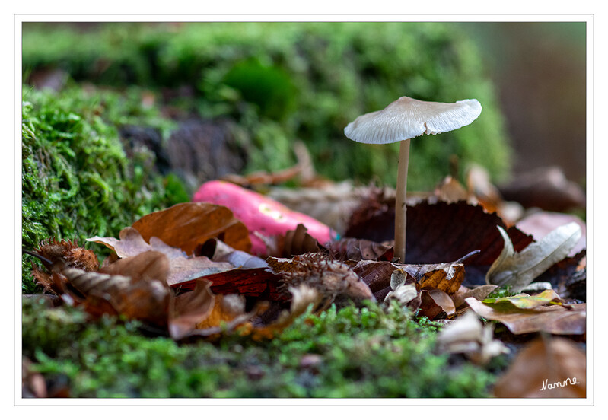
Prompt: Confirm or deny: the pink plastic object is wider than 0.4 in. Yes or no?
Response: Yes

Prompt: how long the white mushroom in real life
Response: 1.9 in

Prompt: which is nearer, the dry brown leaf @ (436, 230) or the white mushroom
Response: The white mushroom

